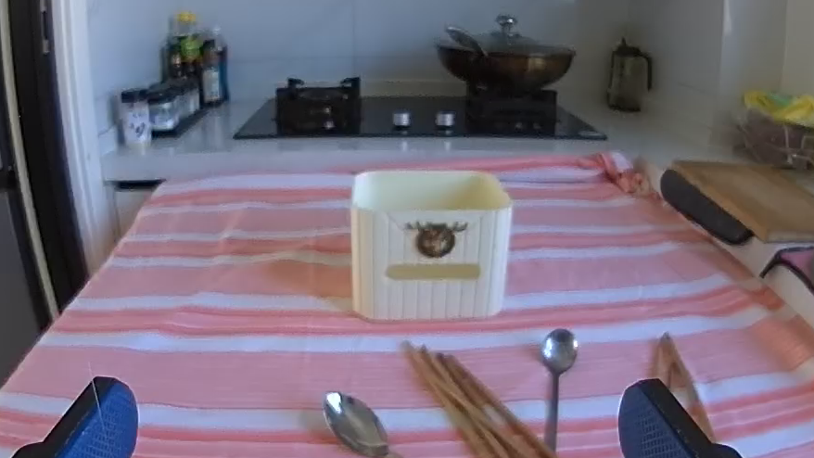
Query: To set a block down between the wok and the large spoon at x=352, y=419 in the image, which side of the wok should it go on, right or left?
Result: left
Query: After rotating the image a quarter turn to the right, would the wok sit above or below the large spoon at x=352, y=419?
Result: below
